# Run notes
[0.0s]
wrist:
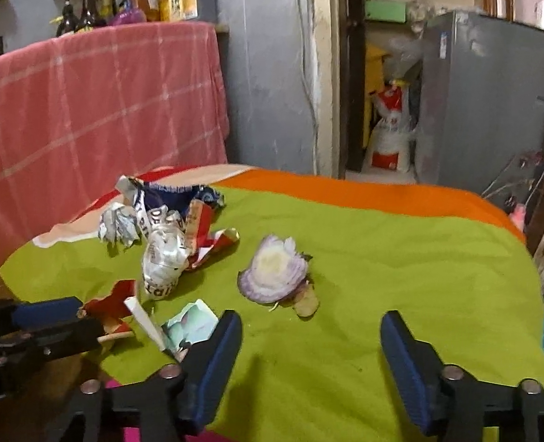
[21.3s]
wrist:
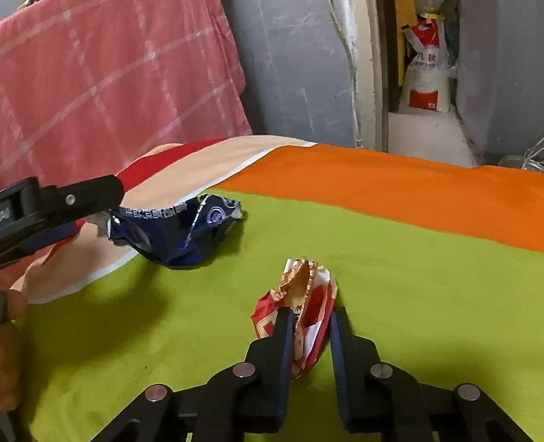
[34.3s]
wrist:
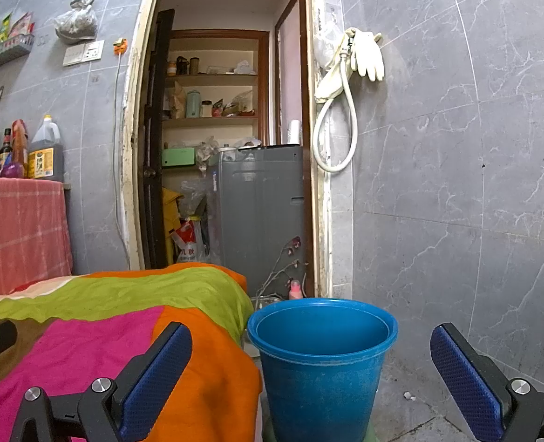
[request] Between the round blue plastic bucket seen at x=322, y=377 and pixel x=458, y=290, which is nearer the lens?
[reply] That's the round blue plastic bucket seen at x=322, y=377.
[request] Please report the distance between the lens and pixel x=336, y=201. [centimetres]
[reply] The depth is 108.9 centimetres.
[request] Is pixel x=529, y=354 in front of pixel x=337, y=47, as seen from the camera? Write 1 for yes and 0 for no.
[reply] 1
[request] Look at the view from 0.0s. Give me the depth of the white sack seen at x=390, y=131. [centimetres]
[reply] About 139.4 centimetres from the camera.
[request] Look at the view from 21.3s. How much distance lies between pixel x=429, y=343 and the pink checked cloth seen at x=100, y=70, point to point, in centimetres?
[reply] About 38.7 centimetres, straight-line.
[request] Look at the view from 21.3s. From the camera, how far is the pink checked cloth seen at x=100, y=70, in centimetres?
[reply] The depth is 25.7 centimetres.
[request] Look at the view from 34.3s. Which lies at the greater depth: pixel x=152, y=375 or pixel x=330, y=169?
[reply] Looks like pixel x=330, y=169.
